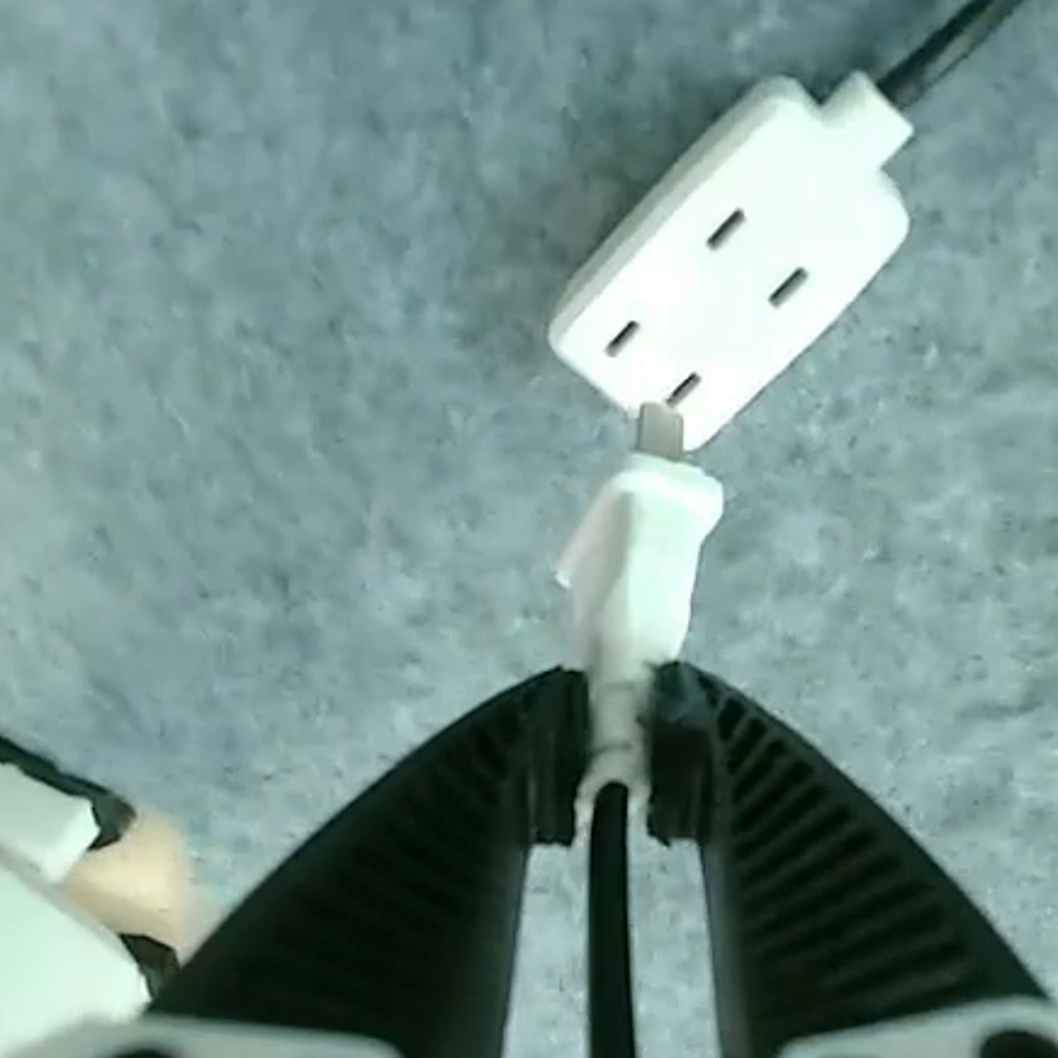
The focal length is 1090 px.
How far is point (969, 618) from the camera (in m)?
0.197
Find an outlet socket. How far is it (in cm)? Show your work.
Position in the image: (733, 278)
Endpoints: (604, 392), (891, 105)
Apparent size = √((891 − 604)² + (392 − 105)²) = 406 px
Real size ≈ 5.6 cm
Depth = focal length × real size ÷ apparent size = 1090 × 5.6 ÷ 406 = 15.0 cm
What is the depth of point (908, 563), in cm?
19.2
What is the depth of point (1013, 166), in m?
0.160
